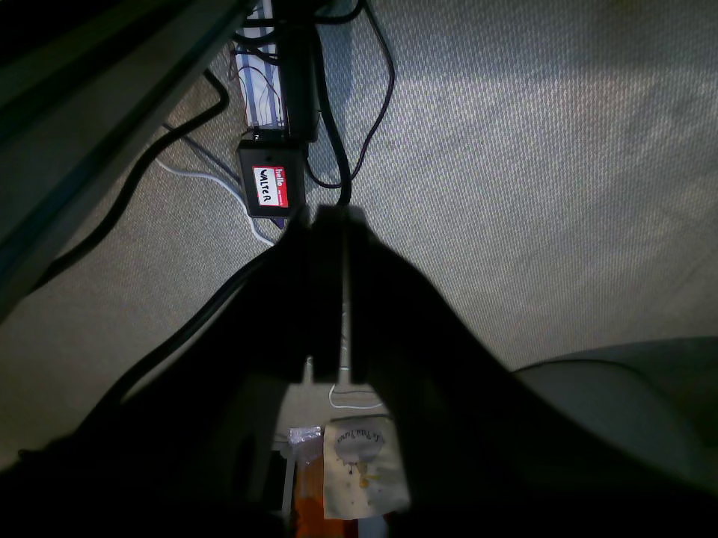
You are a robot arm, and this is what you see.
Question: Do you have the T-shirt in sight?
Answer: no

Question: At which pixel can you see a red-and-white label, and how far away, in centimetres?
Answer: (269,187), 59.5 centimeters

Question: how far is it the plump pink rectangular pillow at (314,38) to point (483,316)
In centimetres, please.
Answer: not visible

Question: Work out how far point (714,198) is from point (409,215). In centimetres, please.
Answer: 50.3

